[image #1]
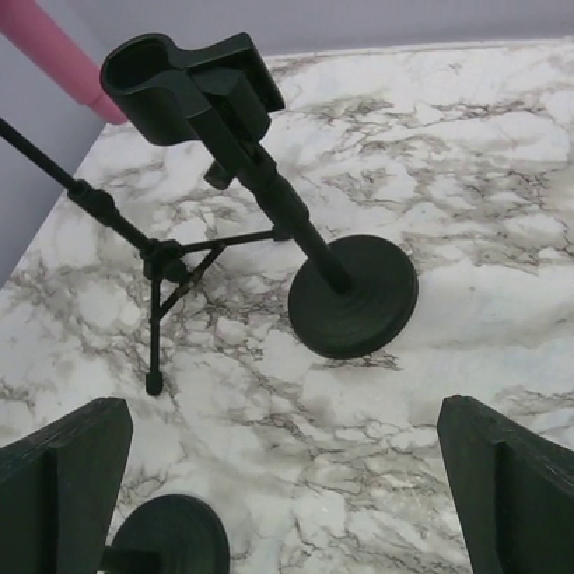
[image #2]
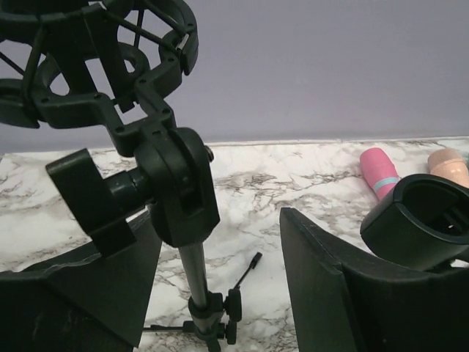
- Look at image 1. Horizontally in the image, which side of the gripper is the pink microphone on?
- left
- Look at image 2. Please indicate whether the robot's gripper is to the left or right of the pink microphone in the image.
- left
